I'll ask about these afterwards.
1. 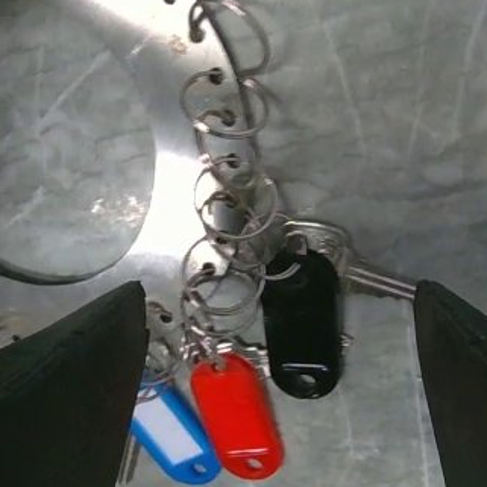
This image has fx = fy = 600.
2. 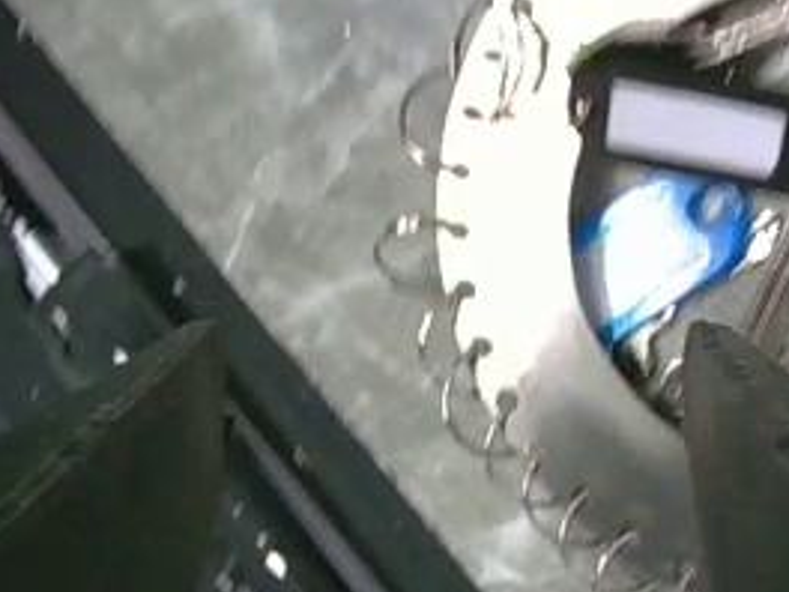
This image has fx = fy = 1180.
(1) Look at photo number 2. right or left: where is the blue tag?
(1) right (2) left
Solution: 1
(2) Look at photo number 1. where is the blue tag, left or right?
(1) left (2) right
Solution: 1
